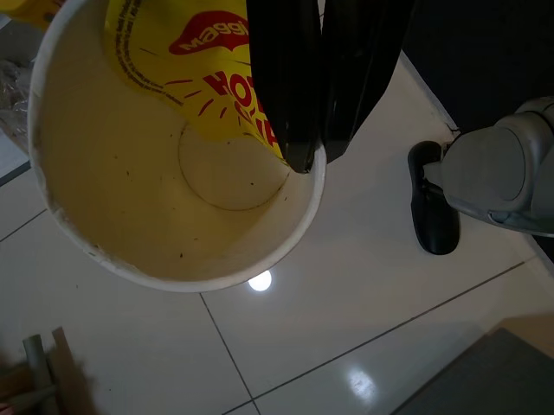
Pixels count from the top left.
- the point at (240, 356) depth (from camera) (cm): 60.4
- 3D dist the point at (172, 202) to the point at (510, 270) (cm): 57.9
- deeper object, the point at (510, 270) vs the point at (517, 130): point at (510, 270)
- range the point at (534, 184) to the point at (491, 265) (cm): 35.8
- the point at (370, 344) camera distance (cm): 56.4
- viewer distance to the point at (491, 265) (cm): 54.6
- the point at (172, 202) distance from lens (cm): 15.7
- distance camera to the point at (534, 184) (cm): 24.3
